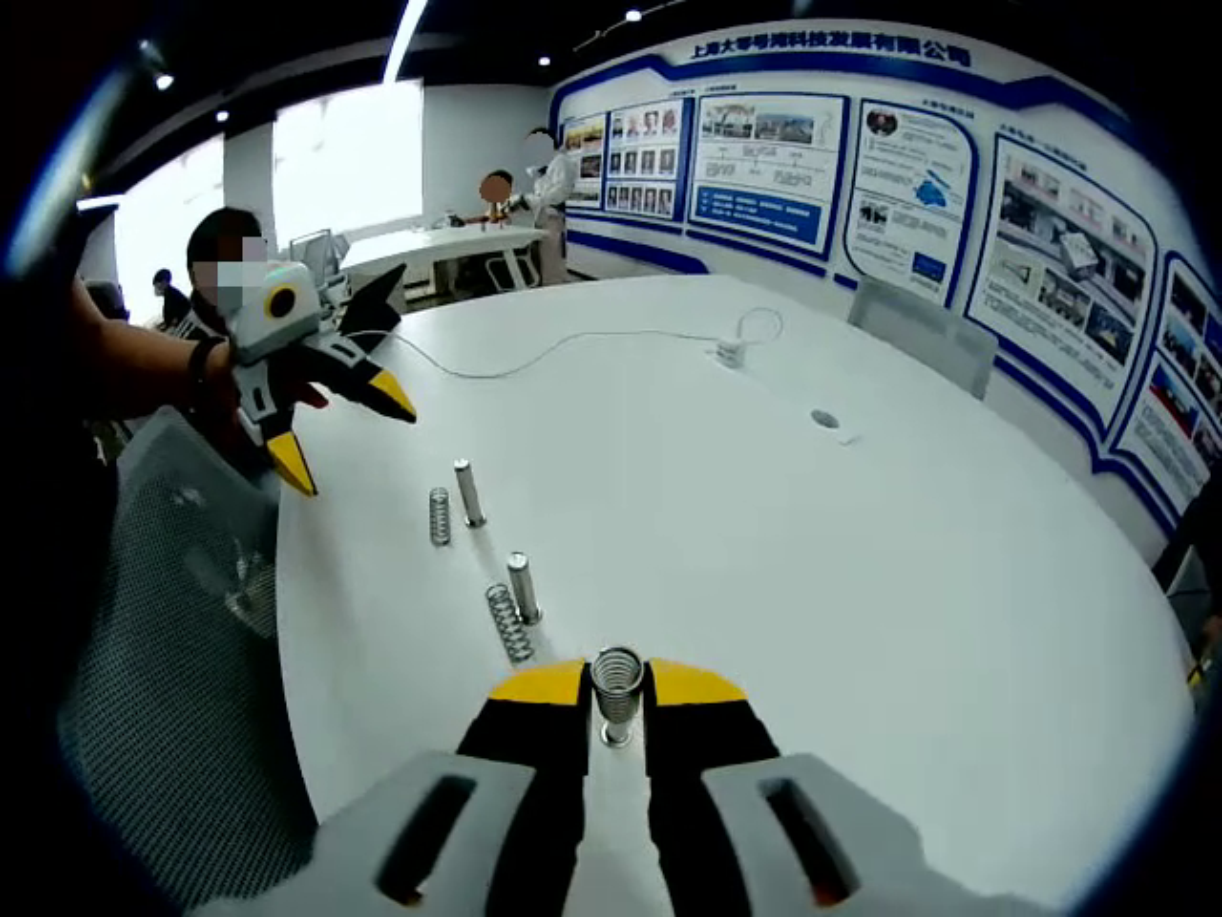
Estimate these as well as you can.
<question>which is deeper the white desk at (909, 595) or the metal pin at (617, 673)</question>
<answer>white desk</answer>
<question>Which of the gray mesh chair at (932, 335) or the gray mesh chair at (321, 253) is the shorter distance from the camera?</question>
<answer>gray mesh chair at (932, 335)</answer>
